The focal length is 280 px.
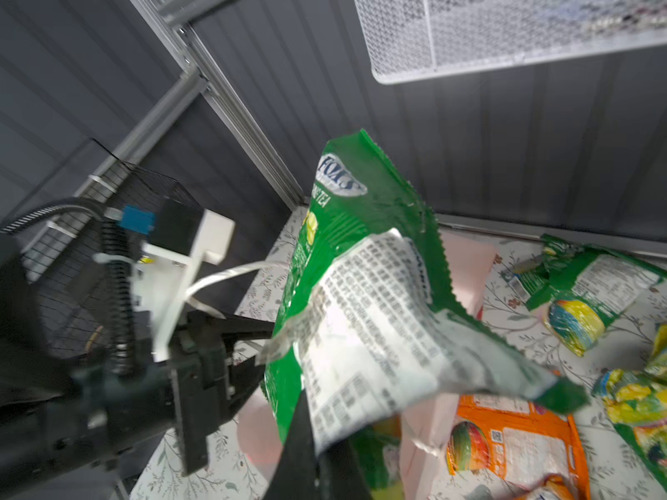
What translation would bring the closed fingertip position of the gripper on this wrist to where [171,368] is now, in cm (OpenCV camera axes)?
(-8.6, 1.2, 5.6)

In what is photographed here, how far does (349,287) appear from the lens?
0.08m

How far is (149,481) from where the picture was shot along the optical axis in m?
0.55

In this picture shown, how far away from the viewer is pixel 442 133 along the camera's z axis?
432 mm

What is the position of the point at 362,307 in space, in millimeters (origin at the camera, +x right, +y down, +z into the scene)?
(7, 13, 71)

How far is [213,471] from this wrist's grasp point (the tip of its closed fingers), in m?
0.57

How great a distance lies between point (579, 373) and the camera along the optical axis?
1.252 feet

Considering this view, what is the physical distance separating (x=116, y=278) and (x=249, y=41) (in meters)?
0.45

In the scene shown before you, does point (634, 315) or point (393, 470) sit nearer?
point (393, 470)

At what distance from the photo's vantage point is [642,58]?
27.4 centimetres

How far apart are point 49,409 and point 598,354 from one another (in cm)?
54.8

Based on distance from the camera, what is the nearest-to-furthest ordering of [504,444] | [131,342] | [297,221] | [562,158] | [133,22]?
[131,342] → [504,444] → [562,158] → [133,22] → [297,221]

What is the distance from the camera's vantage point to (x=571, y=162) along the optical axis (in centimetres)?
38.1

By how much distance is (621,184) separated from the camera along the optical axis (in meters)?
0.38

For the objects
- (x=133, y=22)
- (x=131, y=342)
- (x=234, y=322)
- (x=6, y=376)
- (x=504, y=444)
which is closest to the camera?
(x=6, y=376)

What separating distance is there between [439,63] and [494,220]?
0.38m

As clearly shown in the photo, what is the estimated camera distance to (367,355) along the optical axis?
0.215ft

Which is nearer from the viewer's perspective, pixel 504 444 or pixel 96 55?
pixel 504 444

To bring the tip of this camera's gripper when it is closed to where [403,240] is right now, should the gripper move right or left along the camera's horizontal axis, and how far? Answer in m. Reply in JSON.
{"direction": "right", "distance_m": 0.024}

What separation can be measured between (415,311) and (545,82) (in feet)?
1.27

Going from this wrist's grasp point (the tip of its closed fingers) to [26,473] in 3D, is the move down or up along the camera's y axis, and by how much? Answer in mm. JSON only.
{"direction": "down", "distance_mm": 45}

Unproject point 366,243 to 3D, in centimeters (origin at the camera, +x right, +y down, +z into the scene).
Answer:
(0.9, -0.2, 8.1)

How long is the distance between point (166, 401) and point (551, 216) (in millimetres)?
561

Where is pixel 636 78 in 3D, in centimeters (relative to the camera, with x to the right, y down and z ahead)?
(29.6, -15.7, 28.6)

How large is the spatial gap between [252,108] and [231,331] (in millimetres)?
535

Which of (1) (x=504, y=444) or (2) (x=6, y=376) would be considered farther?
(1) (x=504, y=444)

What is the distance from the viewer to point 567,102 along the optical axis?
1.075 feet
